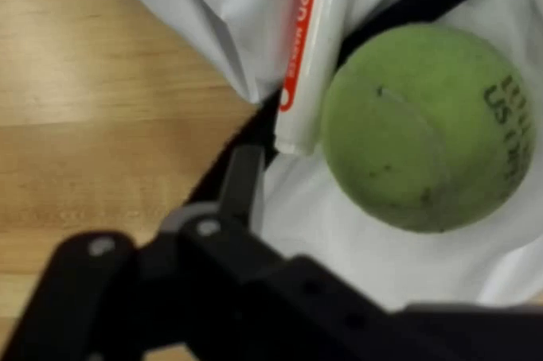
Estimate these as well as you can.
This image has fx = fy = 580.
gripper aperture needed for the green tennis ball at <426, 106>? Report lengths in centimeters. Digits only. 5.8
